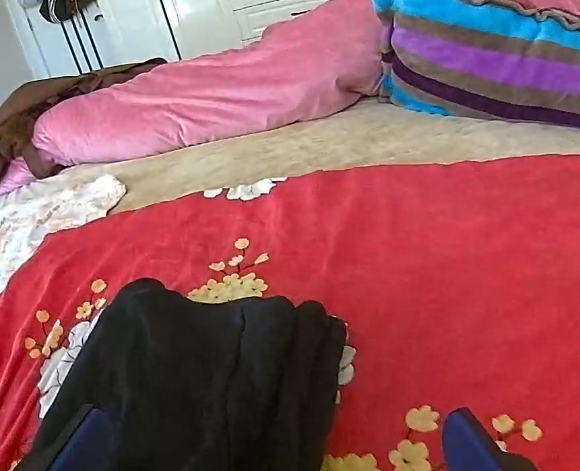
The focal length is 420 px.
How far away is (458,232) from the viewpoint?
1.311 ft

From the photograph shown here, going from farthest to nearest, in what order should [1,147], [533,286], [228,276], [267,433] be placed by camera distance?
[1,147] > [228,276] > [533,286] > [267,433]

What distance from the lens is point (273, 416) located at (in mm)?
230

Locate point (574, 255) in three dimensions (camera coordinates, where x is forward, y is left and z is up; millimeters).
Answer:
(335, -278, -9)

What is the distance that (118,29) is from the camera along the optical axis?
2289 mm

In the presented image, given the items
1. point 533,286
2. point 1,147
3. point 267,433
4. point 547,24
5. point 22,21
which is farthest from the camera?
point 22,21

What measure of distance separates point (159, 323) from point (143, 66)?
1.051 meters

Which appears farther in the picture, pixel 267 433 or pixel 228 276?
pixel 228 276

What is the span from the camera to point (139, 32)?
231.8 centimetres

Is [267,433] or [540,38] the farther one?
[540,38]

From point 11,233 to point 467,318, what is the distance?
846 millimetres

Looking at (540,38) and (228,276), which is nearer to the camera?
(228,276)

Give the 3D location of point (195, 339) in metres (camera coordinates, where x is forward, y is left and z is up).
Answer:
(0.290, 0.070, -0.075)

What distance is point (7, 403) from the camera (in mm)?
330

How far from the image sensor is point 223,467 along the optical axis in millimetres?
190

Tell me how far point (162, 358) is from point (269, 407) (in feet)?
0.286

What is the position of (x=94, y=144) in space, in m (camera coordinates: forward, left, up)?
(0.894, 0.459, 0.230)

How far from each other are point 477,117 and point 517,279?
451mm

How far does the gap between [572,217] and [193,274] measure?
425mm

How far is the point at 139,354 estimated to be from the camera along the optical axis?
0.275m

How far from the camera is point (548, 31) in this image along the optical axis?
517 millimetres

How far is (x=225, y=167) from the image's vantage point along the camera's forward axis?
0.703 m

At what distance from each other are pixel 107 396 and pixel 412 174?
0.432m
